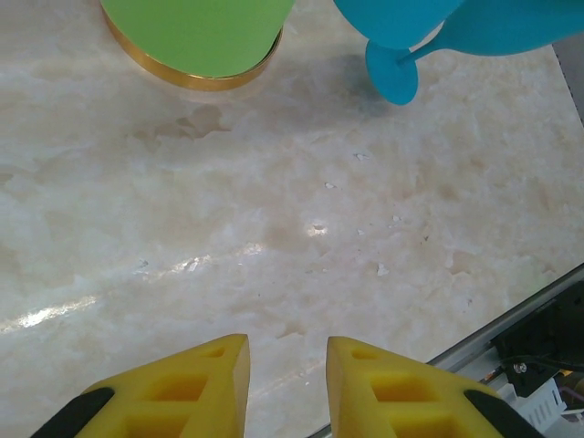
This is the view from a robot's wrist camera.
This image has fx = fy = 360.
Find the distance between the spot at pixel (160, 205) and the camera.
[a] 141 mm
[b] 71 mm
[c] 279 mm
c
Given the spot at pixel (429, 242) and the spot at pixel (547, 252), return the one farther from the camera.
[a] the spot at pixel (429, 242)
[b] the spot at pixel (547, 252)
b
Does the spot at pixel (230, 198) sit beyond the 200 mm mark from the camera?
[a] No
[b] Yes
b
need distance the spot at pixel (547, 252) to the spot at pixel (332, 317)
[a] 228 mm
[b] 157 mm
[c] 331 mm
[d] 481 mm
c
distance from the spot at pixel (230, 198) to the spot at pixel (429, 242)?
[a] 700 mm
[b] 1253 mm
[c] 219 mm
[d] 392 mm
c
Quick one: depth of the spot at pixel (238, 265)?
[a] 295 mm
[b] 643 mm
a
Please determine how far apart the spot at pixel (238, 265) and the spot at pixel (160, 205) are.
[a] 160 mm
[b] 78 mm
[c] 38 mm
b
